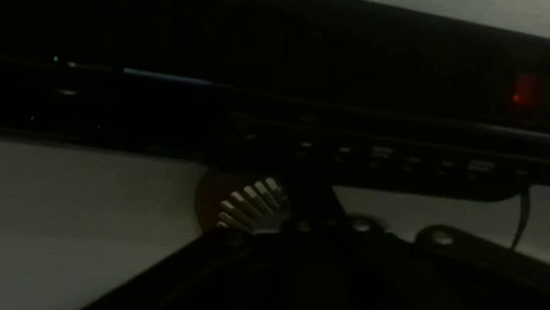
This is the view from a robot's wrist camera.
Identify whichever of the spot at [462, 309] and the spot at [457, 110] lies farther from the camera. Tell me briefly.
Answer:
The farther one is the spot at [457, 110].
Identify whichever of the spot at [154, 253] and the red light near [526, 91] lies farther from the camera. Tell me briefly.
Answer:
The farther one is the spot at [154, 253].
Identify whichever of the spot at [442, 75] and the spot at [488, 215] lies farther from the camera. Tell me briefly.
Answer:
The farther one is the spot at [488, 215].
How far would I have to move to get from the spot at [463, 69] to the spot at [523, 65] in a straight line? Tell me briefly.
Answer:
It comes to 3.0 cm.
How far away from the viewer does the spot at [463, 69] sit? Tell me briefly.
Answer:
Roughly 19.2 cm from the viewpoint.
